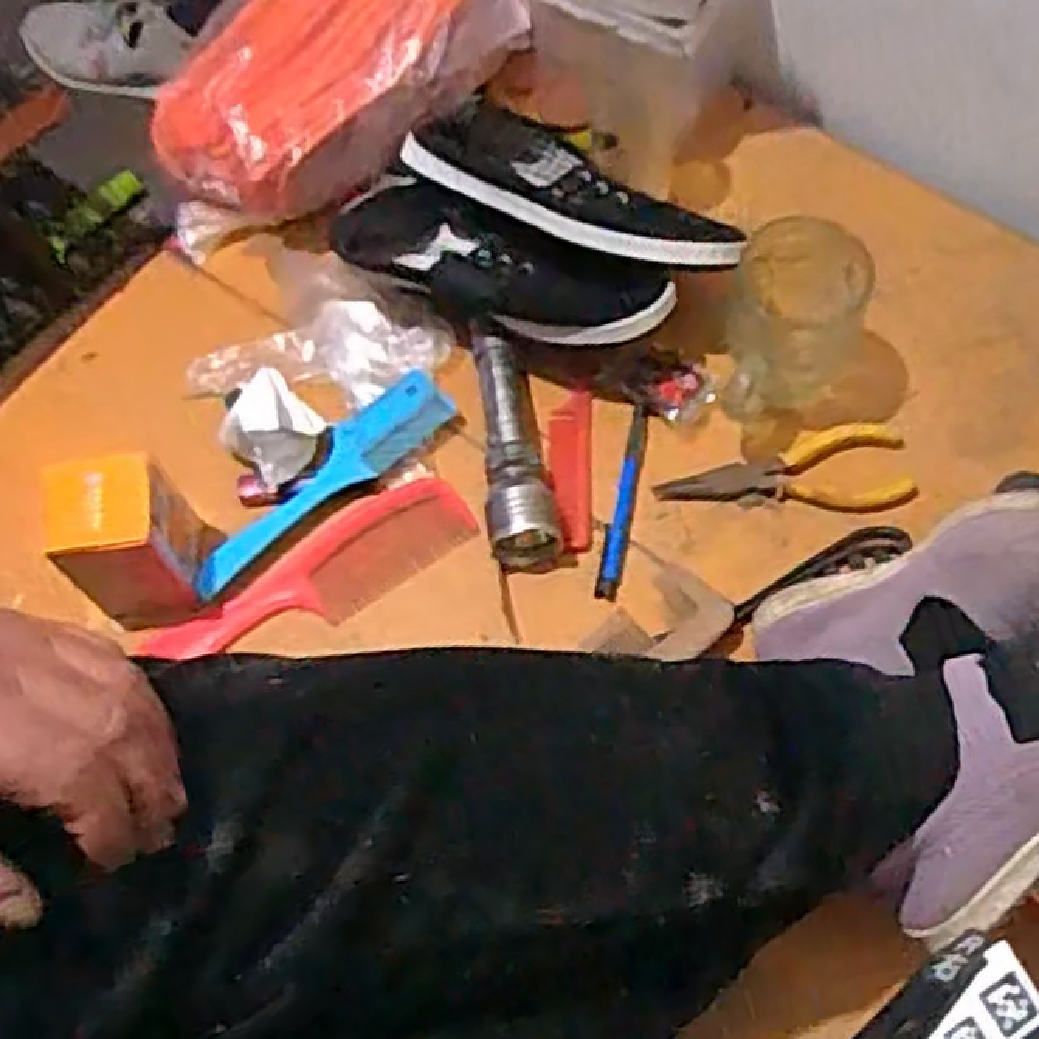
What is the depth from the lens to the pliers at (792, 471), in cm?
66.4
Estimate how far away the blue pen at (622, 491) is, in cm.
65.9
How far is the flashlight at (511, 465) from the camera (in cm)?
65.6
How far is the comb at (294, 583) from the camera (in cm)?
62.7
